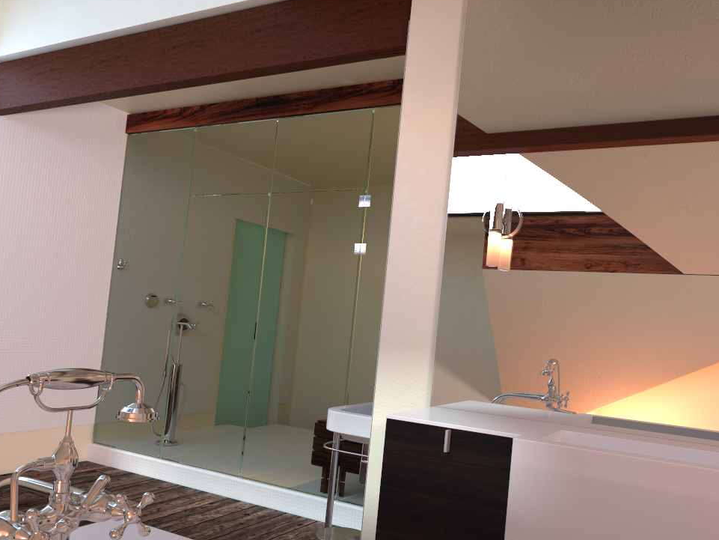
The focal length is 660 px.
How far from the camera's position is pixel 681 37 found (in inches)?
83.0

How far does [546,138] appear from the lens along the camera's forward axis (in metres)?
2.26

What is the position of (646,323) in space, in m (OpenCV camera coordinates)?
(0.87, 0.16, 2.02)

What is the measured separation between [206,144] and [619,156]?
9.94ft

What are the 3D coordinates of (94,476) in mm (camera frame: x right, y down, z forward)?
(-1721, 1341, 4224)

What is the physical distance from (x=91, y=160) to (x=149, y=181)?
0.40m

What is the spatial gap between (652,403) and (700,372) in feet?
0.53

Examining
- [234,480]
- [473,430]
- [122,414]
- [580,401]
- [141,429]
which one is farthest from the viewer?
[141,429]

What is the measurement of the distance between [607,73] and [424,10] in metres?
0.77

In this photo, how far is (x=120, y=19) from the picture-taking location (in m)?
3.47

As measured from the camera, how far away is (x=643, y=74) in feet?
7.04

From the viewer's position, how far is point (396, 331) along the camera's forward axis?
244 cm

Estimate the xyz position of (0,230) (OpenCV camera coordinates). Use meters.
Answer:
(-2.19, -0.24, 4.03)

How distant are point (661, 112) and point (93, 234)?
3.77 meters

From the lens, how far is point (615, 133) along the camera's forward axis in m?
2.15

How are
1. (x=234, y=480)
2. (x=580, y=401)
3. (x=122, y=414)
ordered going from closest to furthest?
(x=122, y=414) < (x=580, y=401) < (x=234, y=480)

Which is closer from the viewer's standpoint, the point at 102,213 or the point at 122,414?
the point at 122,414

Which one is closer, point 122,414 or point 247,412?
point 122,414

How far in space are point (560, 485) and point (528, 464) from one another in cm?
9

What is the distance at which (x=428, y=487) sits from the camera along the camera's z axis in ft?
6.31

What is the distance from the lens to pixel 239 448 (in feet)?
13.2

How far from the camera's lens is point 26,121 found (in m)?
4.19

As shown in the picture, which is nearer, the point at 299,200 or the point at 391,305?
the point at 391,305
